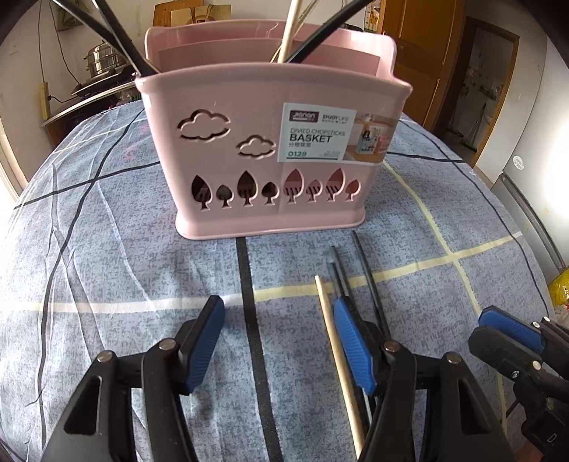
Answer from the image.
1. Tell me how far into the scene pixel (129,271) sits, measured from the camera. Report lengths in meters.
0.123 m.
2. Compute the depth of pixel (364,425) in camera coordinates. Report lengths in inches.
3.1 in.
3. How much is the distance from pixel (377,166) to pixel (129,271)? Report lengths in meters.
0.176 m.
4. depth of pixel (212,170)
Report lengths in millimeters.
116 mm.
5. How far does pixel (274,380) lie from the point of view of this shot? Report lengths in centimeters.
9.5 cm.
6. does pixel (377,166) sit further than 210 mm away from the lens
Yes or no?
No.
